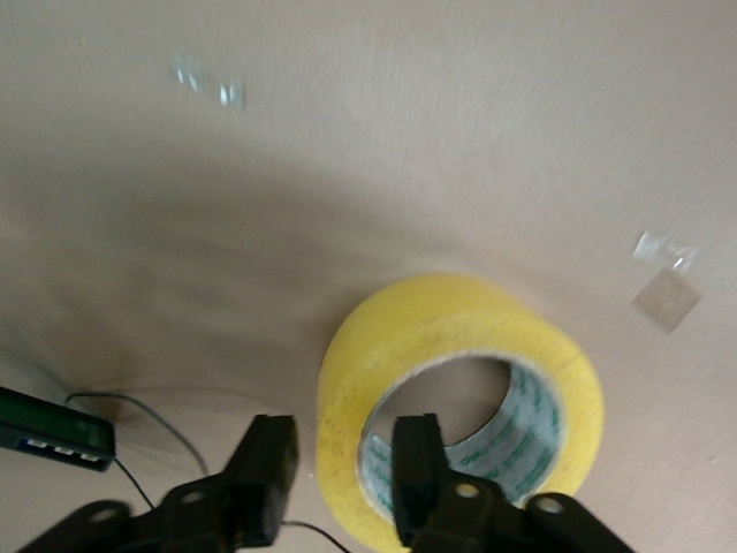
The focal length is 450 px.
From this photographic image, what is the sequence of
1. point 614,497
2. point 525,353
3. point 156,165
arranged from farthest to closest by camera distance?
point 614,497
point 156,165
point 525,353

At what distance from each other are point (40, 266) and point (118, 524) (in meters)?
0.132

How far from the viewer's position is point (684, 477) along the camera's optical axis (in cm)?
24.4

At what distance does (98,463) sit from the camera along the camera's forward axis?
0.196 m

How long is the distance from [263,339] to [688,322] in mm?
203

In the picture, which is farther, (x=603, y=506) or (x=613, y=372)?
(x=603, y=506)

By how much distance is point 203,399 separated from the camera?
7.91 inches

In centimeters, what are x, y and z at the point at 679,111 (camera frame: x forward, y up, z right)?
(18.5, 7.1, 12.9)

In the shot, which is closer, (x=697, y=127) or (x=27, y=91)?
(x=27, y=91)

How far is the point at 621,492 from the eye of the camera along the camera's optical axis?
0.796 ft

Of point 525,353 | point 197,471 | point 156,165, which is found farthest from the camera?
point 197,471

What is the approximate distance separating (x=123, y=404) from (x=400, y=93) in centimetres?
17.8

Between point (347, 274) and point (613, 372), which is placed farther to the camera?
point (613, 372)

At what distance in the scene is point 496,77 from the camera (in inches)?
6.84

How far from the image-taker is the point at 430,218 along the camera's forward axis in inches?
7.37

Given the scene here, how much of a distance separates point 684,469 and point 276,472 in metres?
0.243

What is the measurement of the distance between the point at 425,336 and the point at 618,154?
121 mm

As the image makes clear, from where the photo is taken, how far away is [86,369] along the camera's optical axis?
19.0 cm

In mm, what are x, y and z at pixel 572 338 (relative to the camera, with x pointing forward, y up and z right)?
(211, -27, 95)

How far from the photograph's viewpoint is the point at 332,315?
0.196m

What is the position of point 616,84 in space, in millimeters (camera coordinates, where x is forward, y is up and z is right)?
(179, 80, 99)

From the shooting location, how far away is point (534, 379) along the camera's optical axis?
177 millimetres

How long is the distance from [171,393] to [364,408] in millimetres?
99
